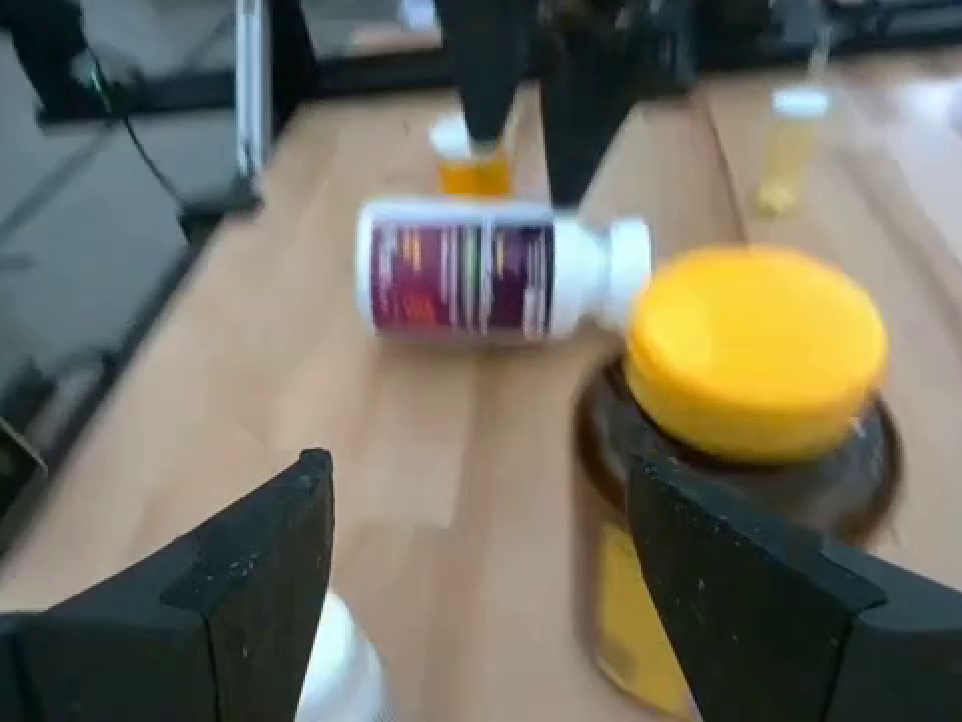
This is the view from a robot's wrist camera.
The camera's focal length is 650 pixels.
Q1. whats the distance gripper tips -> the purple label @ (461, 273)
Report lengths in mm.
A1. About 175 millimeters straight-line.

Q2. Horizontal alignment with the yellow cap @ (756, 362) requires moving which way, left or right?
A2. I'm going with right.

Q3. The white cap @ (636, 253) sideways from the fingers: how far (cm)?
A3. Just about 7.8 centimeters to the right.

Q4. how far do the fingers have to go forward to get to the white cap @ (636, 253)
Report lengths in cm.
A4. Approx. 18.3 centimeters.

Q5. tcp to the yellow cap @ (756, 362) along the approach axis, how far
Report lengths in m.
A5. The yellow cap @ (756, 362): 0.016 meters.

